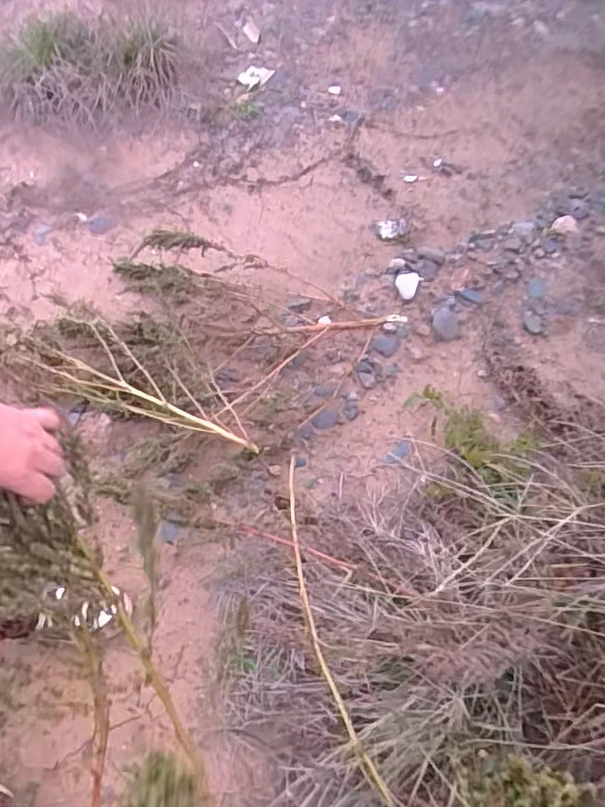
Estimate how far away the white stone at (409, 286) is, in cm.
120.3
